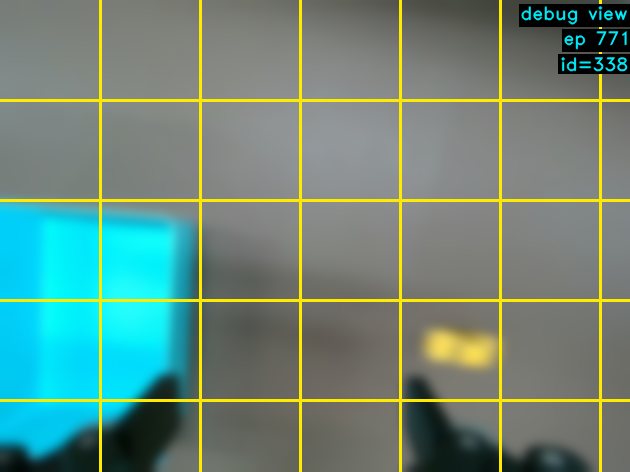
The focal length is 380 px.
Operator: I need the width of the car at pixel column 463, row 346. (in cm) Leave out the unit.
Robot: 5.2
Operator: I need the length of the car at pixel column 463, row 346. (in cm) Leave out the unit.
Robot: 12.7
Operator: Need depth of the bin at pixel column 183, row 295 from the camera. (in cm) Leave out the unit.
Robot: 52.5
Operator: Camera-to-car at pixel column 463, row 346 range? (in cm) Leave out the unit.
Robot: 56.8
